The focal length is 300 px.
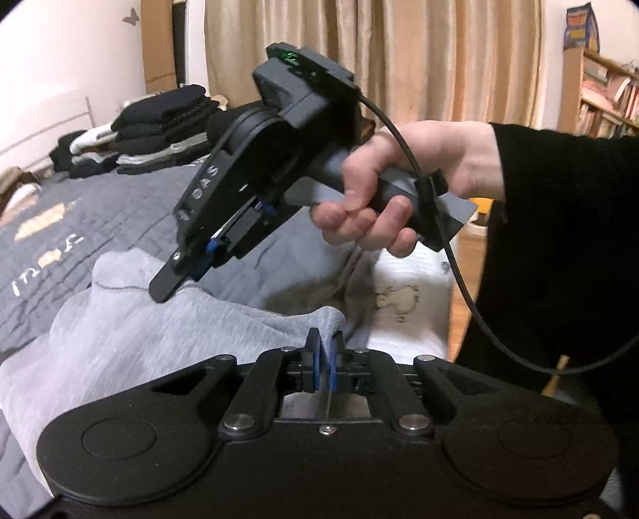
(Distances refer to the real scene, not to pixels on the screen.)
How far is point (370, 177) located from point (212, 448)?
0.16 m

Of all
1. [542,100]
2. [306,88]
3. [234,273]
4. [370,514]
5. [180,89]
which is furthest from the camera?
[542,100]

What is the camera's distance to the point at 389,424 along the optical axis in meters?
0.06

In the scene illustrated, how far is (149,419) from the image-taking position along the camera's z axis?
0.05 metres

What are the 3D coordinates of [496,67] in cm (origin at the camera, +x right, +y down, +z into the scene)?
(80.7, -93.4, 102.0)

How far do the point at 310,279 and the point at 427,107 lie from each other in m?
1.30

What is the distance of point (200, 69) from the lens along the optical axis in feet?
5.09

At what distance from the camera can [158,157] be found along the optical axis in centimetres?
72.5

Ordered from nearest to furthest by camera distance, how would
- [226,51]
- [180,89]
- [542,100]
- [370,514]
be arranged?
[370,514] < [180,89] < [542,100] < [226,51]

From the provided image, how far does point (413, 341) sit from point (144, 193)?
0.64 m

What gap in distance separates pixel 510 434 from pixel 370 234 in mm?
150

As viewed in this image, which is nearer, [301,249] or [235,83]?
[301,249]

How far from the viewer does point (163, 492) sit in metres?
0.04

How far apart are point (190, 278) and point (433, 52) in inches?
56.59

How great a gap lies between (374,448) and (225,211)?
0.16 m

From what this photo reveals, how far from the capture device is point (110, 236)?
1.413 feet

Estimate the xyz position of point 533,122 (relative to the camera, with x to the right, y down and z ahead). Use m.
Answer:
(0.993, -0.676, 1.061)

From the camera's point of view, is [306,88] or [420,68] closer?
[306,88]

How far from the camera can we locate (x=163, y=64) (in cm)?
149.7

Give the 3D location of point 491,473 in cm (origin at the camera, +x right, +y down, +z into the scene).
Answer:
(3.2, 4.0, 4.0)

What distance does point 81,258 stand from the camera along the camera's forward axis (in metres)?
0.38

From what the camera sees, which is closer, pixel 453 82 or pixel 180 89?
pixel 180 89

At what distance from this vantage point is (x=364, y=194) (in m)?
0.17
